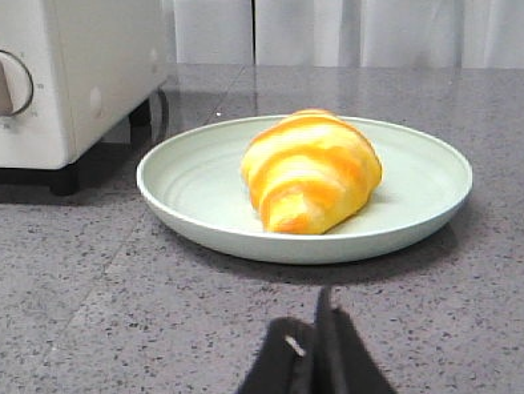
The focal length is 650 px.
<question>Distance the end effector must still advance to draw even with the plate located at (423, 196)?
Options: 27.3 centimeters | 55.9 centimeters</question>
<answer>27.3 centimeters</answer>
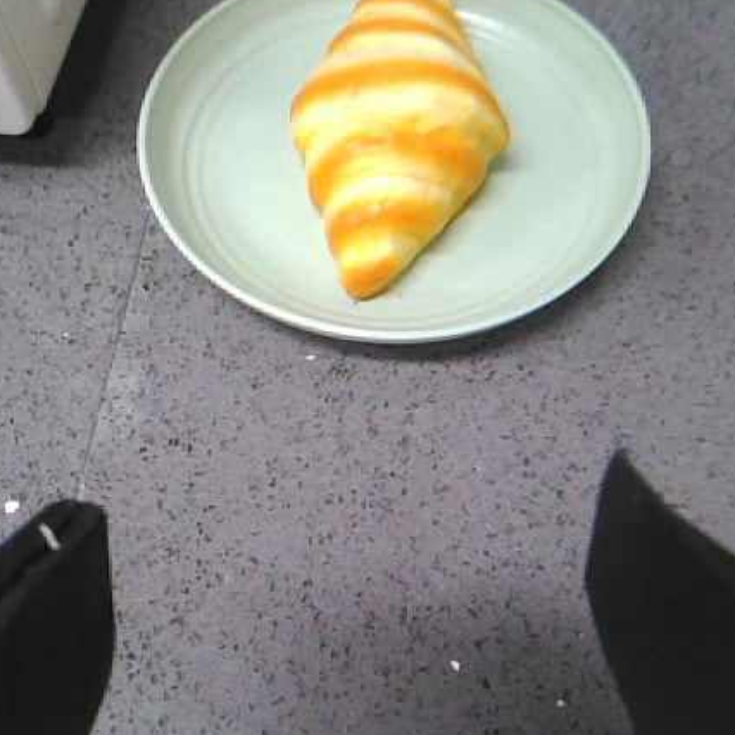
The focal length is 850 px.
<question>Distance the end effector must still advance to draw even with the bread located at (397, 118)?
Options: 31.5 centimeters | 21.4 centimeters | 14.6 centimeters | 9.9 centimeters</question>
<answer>21.4 centimeters</answer>
